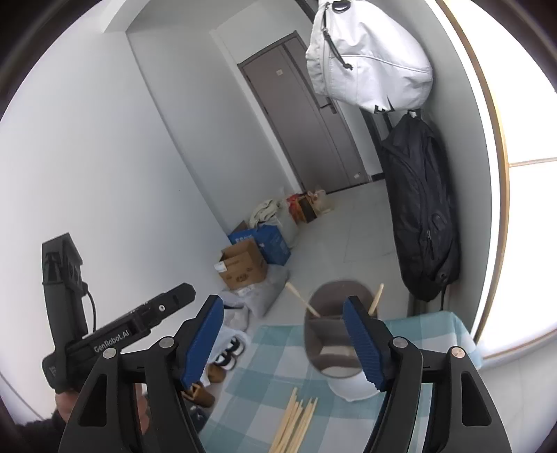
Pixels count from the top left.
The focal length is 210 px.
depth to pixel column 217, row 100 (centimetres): 168
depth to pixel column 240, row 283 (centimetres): 131
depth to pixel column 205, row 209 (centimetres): 138
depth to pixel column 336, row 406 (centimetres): 27
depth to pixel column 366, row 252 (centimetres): 128
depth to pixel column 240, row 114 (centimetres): 197
